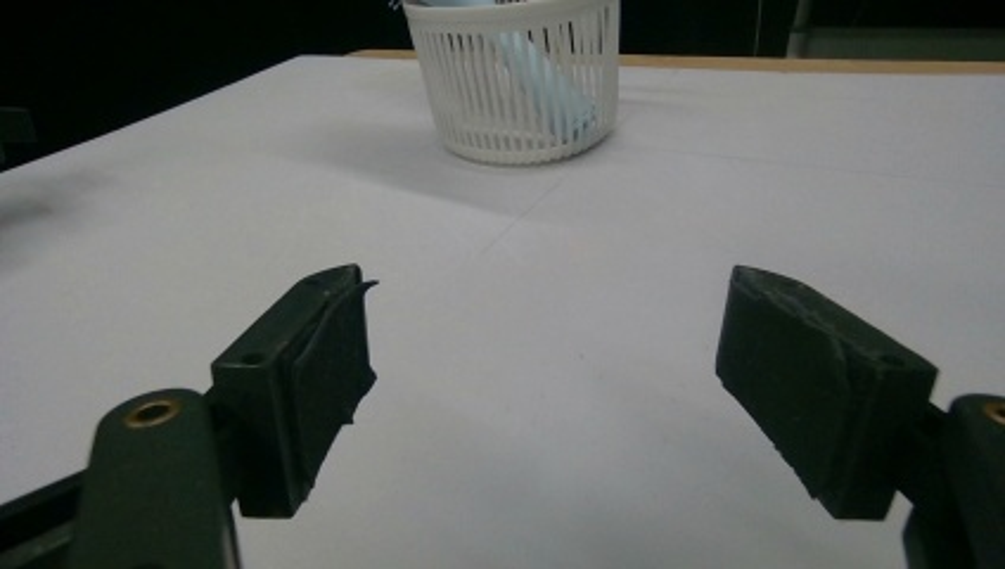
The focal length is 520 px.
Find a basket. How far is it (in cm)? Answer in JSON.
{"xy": [517, 58], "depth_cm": 28.4}
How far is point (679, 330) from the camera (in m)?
0.195
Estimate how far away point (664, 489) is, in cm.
14.8
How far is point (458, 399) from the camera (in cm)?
18.5
